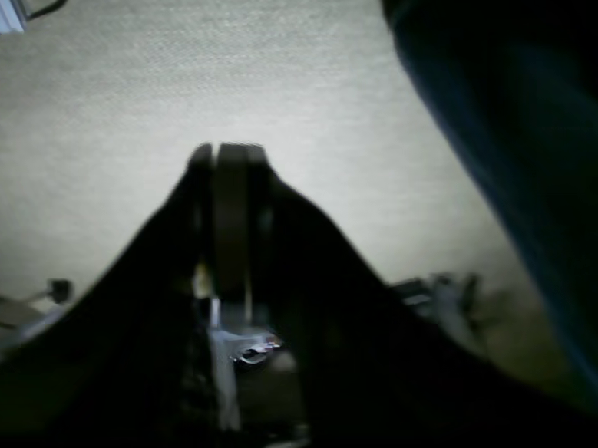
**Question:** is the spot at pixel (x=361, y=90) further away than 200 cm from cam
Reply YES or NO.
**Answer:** NO.

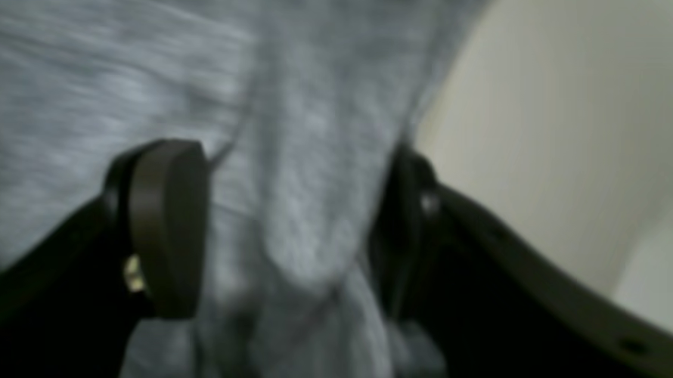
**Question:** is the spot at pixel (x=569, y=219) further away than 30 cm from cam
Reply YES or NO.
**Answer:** NO.

